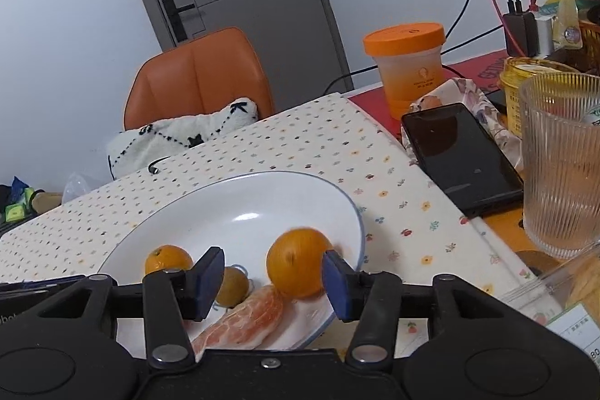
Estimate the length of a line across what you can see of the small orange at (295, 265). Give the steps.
True size ≈ 4.3 cm
Endpoints: (288, 296), (306, 227)
Apparent size = √((306 − 288)² + (296 − 227)²) = 71 px
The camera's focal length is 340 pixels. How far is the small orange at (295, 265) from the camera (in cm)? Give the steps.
Depth = focal length × true size ÷ apparent size = 340 × 4.3 ÷ 71 = 20.6 cm
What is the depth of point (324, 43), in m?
1.70
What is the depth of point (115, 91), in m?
1.61
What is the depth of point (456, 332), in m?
0.06
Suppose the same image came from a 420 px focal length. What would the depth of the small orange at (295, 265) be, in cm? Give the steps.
Depth = focal length × true size ÷ apparent size = 420 × 4.3 ÷ 71 = 25.4 cm
